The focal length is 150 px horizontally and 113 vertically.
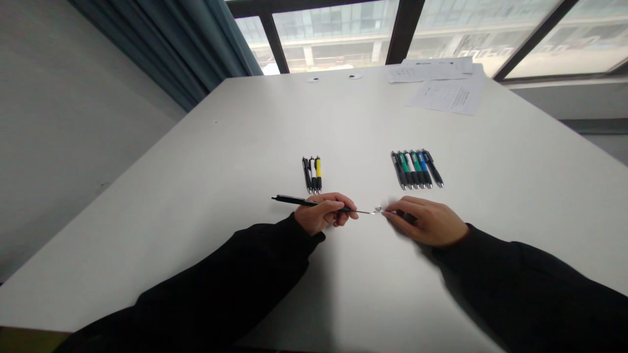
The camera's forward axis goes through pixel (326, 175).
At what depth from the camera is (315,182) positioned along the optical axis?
1.161 feet

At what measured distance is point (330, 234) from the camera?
288 mm

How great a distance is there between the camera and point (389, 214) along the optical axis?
0.29m

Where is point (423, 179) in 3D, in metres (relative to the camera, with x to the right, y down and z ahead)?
(0.212, 0.011, 0.337)

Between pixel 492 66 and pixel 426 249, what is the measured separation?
1839mm

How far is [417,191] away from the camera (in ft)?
1.08

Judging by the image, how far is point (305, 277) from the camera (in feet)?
0.74

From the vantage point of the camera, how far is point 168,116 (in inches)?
45.37

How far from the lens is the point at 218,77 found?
102.7cm

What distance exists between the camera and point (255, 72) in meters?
1.00

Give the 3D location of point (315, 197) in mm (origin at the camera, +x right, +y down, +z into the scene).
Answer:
(-18, 48, 256)

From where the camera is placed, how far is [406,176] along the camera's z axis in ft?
1.13

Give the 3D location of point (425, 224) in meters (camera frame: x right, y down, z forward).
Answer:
(0.149, 0.097, 0.231)
